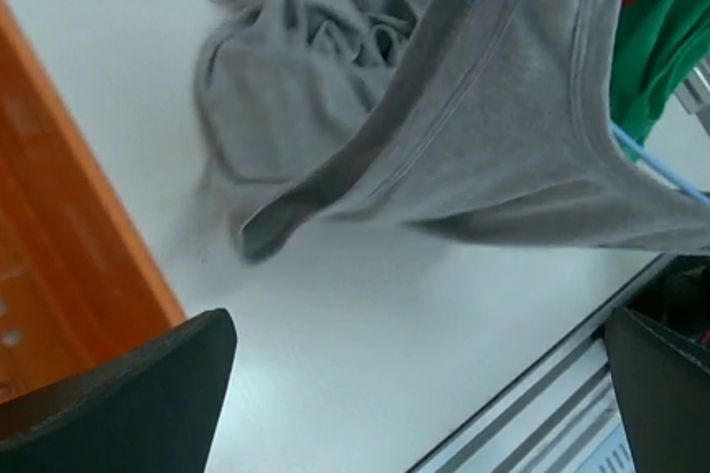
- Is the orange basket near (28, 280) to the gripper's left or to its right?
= left
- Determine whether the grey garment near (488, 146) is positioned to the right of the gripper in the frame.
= yes
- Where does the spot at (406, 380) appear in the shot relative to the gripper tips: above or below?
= below
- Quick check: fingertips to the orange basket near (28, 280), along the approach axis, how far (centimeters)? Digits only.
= 13.5
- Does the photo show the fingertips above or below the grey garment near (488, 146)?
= below
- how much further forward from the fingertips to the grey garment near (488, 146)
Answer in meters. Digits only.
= 0.127
